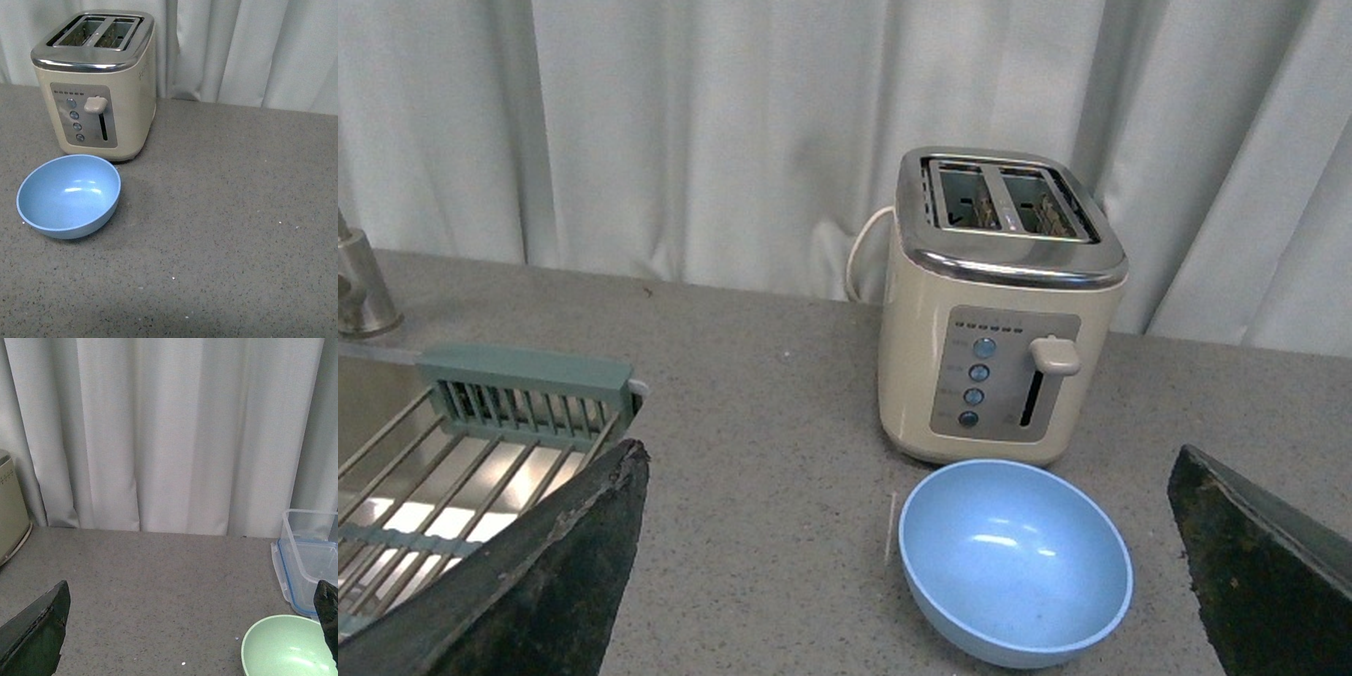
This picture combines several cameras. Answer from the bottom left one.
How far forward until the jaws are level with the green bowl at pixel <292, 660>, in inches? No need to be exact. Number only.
6
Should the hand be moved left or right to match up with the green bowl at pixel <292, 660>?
right
